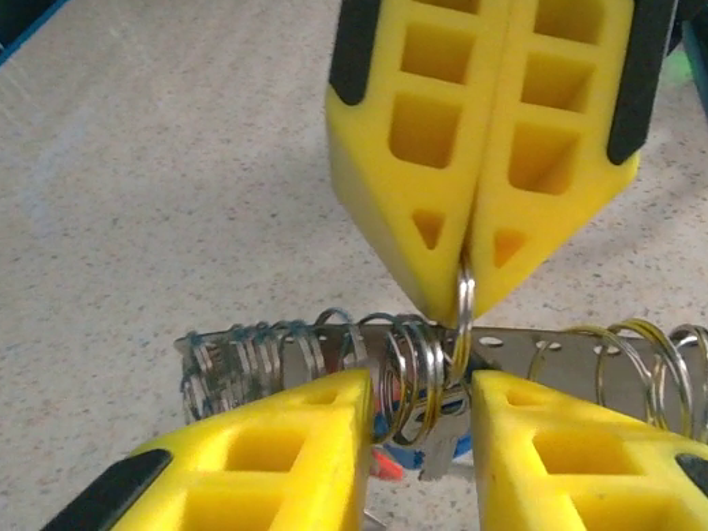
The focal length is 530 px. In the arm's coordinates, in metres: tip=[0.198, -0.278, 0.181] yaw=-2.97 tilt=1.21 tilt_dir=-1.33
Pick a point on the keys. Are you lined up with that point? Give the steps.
Keys: pixel (411, 460)
Where the gripper would land if lowered straight down: (424, 407)
Error right in the image ≈ -0.006 m
Error up in the image ≈ -0.004 m
Image right, in the arm's axes = (cos(yaw), sin(yaw)) = (cos(-2.97), sin(-2.97)) = (-0.985, -0.171)
Image up, in the arm's axes = (-sin(yaw), cos(yaw)) = (0.171, -0.985)
Move = error right * image right + error up * image up = -0.006 * (-0.985, -0.171) + (-0.004) * (0.171, -0.985) = (0.005, 0.005) m
Target = tip + move = (0.198, -0.278) + (0.005, 0.005) = (0.203, -0.273) m
Length of the move = sqrt(0.005^2 + 0.005^2) = 0.007 m
Lined up (within 0.02 m)? 0.007 < 0.02, so yes
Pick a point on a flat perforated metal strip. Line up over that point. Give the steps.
Flat perforated metal strip: pixel (577, 354)
Where the gripper would land if lowered straight down: (424, 407)
Error right in the image ≈ 0.029 m
Error up in the image ≈ 0.010 m
Image right, in the arm's axes = (cos(yaw), sin(yaw)) = (cos(-2.97), sin(-2.97)) = (-0.985, -0.171)
Image up, in the arm's axes = (-sin(yaw), cos(yaw)) = (0.171, -0.985)
Move = error right * image right + error up * image up = 0.029 * (-0.985, -0.171) + 0.010 * (0.171, -0.985) = (-0.027, -0.015) m
Target = tip + move = (0.198, -0.278) + (-0.027, -0.015) = (0.171, -0.293) m
Length of the move = sqrt((-0.027)^2 + (-0.015)^2) = 0.031 m
Lined up already (within 0.02 m)? 0.031 >= 0.02, so no
